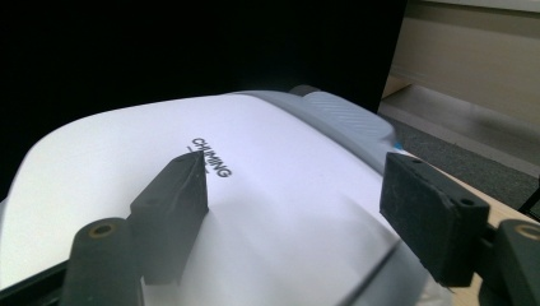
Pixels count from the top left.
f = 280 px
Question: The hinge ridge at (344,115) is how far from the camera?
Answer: 17.5 centimeters

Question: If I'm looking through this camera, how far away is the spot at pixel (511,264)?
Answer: 5.3 centimeters

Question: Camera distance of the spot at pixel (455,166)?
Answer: 142.7 centimeters

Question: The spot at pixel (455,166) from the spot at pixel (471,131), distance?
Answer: 32.3 centimeters

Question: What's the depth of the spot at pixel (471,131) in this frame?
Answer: 158.8 centimeters

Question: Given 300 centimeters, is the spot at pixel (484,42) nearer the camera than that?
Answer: Yes

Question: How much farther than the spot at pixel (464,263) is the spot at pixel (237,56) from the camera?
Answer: 100.3 centimeters

